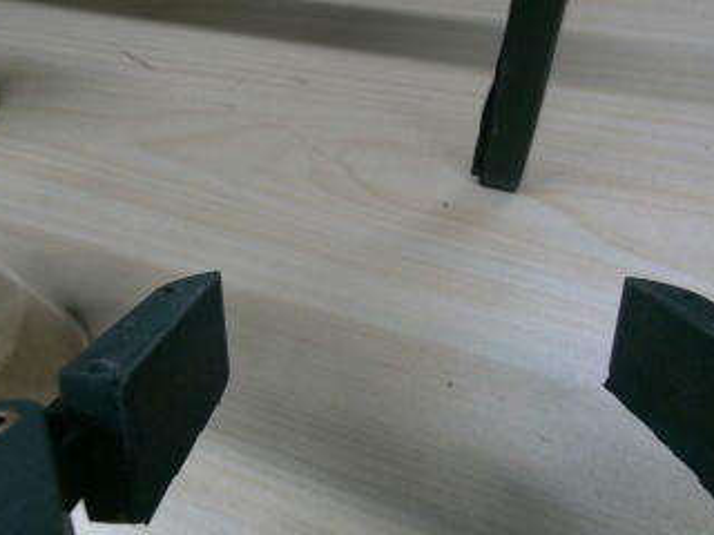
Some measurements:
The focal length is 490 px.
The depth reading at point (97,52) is 256 mm.
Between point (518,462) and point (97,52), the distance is 275 mm.
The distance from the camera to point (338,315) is 153 mm.
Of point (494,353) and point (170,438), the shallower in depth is point (170,438).
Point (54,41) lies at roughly 267 mm from the camera.
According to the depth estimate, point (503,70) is 136 mm from the camera.
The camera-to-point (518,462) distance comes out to 124 mm.
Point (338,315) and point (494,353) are 49 mm apart.
